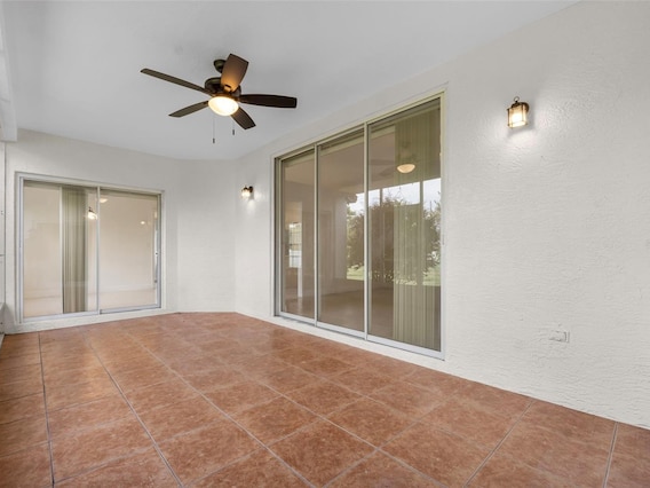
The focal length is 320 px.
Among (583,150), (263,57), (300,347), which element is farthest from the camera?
(300,347)

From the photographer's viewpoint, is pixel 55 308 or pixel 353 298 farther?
pixel 55 308

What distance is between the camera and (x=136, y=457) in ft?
6.03

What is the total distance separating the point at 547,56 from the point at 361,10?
1.50 m

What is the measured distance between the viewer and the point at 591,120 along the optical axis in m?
2.35

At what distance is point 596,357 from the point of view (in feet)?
7.62

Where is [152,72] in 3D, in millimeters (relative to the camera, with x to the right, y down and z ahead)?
(-1360, -1349, 2527)

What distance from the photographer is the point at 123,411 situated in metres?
2.36

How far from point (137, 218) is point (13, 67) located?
3.10 m

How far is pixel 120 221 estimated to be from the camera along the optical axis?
223 inches

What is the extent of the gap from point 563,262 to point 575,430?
1.14 metres

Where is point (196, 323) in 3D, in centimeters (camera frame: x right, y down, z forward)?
(-208, 128, 516)

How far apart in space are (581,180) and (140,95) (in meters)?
4.38

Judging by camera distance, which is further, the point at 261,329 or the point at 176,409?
the point at 261,329

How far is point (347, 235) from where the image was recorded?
13.9 feet

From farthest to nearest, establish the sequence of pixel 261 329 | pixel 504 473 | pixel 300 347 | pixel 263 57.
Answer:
pixel 261 329 > pixel 300 347 > pixel 263 57 > pixel 504 473

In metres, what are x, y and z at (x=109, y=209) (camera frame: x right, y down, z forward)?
(-3.74, -0.60, 5.54)

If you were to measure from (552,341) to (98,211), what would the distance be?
21.1 feet

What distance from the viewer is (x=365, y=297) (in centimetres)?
394

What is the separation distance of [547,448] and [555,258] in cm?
131

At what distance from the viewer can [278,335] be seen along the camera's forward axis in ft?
14.7

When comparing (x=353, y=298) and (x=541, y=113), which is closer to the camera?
(x=541, y=113)

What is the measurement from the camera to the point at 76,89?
3533 millimetres
